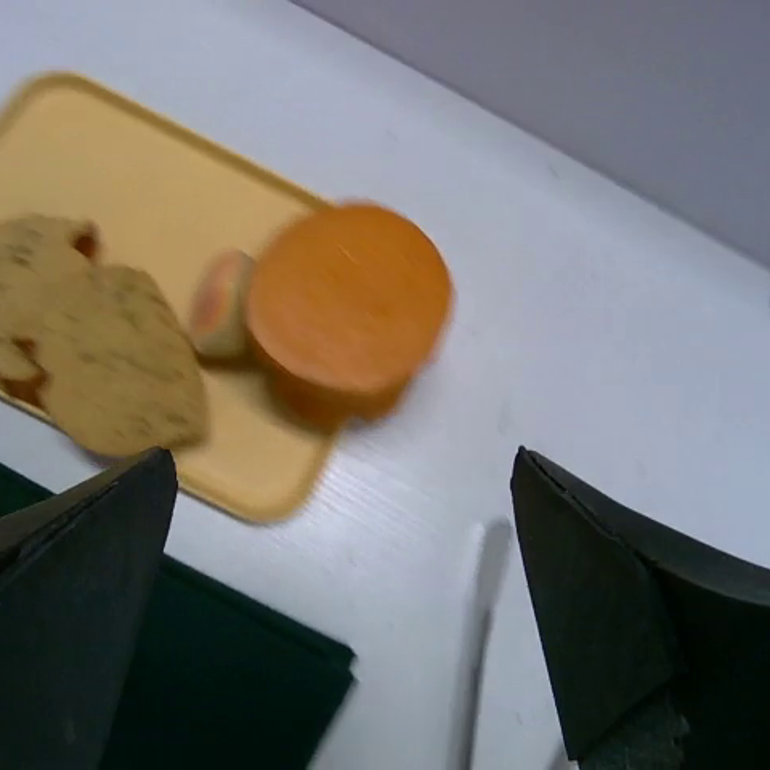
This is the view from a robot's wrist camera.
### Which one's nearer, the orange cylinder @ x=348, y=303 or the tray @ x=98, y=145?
The orange cylinder, by the look of it.

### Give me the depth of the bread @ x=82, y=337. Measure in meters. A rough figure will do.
It's 0.36 m away.

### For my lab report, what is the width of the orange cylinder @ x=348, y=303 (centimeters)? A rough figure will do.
It measures about 11 cm.

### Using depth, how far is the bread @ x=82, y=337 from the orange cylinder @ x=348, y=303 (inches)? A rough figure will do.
Close to 6 in.

